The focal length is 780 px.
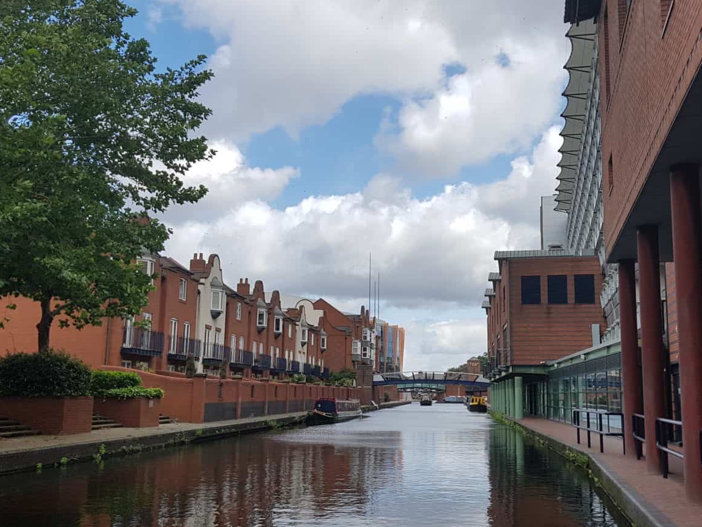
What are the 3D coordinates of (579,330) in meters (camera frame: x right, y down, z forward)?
(15.03, 4.40, 50.79)

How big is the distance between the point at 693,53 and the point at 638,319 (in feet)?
72.1

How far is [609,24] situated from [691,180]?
7342 millimetres

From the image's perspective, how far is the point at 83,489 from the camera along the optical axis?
13.6 m

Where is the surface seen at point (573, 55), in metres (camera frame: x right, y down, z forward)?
(11.73, -11.00, 40.68)

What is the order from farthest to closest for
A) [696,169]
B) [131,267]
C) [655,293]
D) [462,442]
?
[462,442] > [131,267] > [655,293] > [696,169]

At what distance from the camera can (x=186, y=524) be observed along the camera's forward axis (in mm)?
10007

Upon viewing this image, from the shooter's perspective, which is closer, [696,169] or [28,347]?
[696,169]

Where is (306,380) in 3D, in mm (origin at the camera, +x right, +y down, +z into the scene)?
(-3671, 9793, 66178)

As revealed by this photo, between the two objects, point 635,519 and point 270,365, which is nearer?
point 635,519

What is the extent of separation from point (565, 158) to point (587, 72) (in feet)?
44.5

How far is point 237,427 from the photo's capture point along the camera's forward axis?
32721 mm

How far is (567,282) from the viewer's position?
169 feet

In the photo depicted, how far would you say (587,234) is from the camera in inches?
1995

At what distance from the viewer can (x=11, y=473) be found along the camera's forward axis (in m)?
16.0

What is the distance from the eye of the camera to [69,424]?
21.9m

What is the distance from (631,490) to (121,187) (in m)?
16.3

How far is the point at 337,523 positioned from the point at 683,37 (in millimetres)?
7271

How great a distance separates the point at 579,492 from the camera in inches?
528

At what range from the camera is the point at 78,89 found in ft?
66.5

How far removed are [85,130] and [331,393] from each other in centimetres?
5174

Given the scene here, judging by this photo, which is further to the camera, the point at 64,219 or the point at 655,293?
the point at 64,219

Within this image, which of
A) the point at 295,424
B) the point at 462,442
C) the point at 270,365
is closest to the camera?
the point at 462,442
